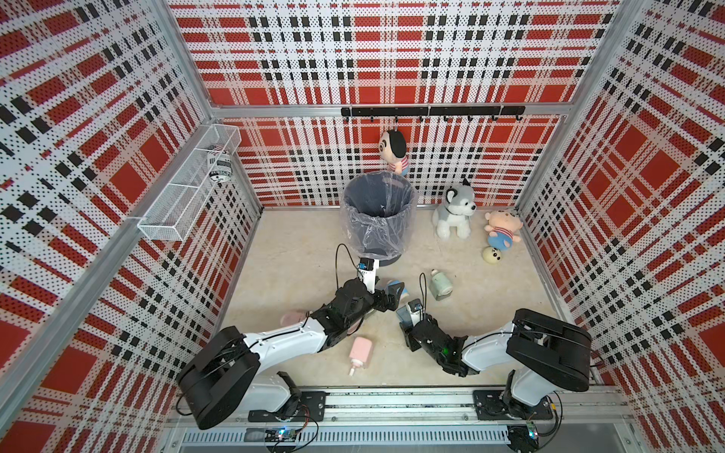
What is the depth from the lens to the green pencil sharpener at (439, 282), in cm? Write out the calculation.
Physical size ≈ 10.1 cm
Edges: (432, 269), (446, 296)
Apparent size = sqrt((446 - 432)^2 + (296 - 269)^2) = 30 px
Focal length ≈ 280 px
Distance = focal length * physical size / apparent size = 280 * 10.1 / 30 = 94.3 cm
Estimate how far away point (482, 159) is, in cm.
110.6
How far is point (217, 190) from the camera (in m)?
0.977
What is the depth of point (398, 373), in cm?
80.6
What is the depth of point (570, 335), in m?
0.477
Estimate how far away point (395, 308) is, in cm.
74.0
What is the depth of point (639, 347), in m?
0.716
